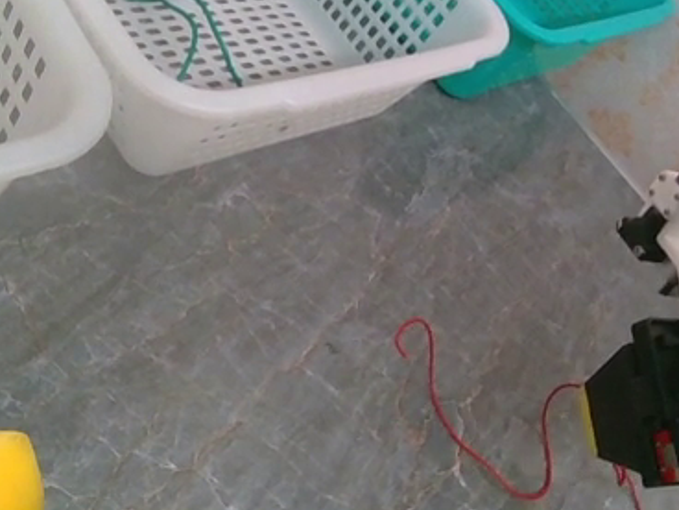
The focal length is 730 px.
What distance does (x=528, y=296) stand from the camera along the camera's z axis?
0.477 m

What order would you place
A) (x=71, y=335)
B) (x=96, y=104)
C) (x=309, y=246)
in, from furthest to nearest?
(x=309, y=246)
(x=71, y=335)
(x=96, y=104)

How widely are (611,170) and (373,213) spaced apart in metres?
0.269

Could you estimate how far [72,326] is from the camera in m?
0.334

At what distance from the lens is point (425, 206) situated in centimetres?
47.8

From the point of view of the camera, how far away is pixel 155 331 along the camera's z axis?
349 mm

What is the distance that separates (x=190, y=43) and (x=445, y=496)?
0.304 m

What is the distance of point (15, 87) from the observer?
0.962ft

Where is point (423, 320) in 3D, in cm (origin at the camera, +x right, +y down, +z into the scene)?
(4.9, 3.8, 42.5)

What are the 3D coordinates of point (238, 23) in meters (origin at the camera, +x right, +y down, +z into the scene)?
(-0.068, -0.156, 0.484)

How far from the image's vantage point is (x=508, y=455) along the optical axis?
401mm

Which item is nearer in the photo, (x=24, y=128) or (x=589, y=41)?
(x=24, y=128)

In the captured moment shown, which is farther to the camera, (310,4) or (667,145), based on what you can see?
(667,145)

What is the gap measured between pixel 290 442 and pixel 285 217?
13.0cm

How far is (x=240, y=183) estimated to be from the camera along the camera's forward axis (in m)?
0.420

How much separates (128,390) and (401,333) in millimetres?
153

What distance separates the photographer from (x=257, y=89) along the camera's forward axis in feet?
1.021

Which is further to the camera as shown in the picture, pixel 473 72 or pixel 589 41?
pixel 473 72

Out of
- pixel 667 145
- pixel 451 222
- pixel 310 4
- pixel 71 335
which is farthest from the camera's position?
pixel 667 145

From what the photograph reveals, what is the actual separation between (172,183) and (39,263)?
0.084 metres

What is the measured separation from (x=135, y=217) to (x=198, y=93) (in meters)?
0.105

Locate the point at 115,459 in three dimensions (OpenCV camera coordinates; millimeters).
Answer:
(-92, 84, 312)

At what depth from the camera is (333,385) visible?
1.234 ft
